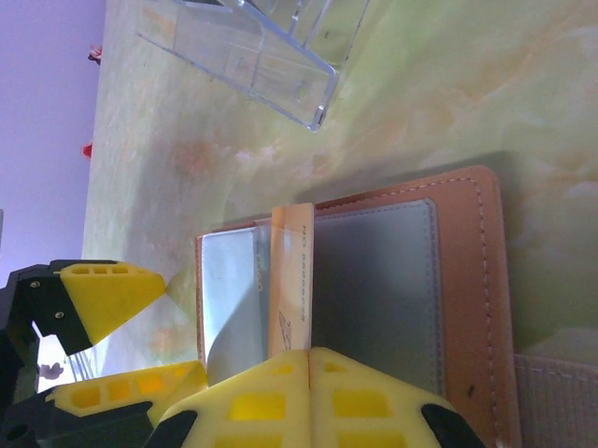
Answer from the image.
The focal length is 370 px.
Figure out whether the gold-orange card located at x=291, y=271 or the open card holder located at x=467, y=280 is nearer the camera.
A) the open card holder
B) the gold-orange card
A)
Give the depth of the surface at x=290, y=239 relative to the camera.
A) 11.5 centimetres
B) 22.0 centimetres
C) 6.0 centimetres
A)
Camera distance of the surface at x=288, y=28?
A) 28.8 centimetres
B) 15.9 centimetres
B)
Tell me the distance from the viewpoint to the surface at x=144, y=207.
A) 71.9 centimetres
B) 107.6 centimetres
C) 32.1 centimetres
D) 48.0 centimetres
C)
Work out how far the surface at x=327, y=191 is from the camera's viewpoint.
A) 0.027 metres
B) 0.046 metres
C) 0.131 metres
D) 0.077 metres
C)
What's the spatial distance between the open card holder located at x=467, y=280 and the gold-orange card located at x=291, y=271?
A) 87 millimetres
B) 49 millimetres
B)
